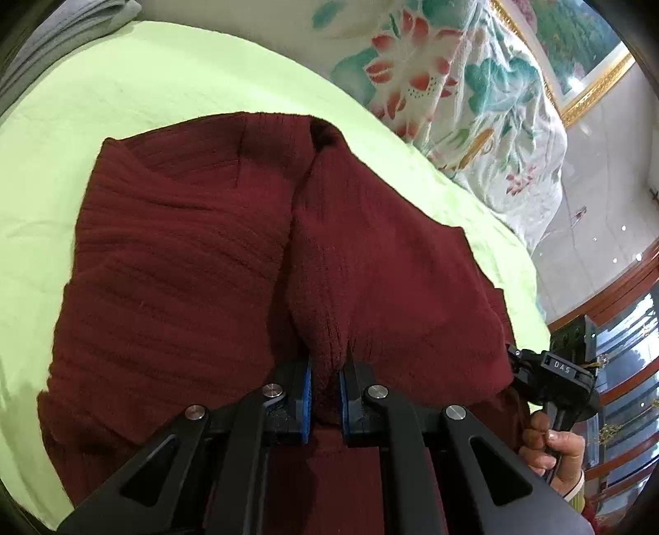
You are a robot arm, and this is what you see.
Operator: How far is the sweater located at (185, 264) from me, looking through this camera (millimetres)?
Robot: 102 millimetres.
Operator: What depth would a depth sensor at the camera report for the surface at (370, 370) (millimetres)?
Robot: 94 millimetres.
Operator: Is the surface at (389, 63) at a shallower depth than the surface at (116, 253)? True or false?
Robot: False.
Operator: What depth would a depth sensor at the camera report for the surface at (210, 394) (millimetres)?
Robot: 91 millimetres.
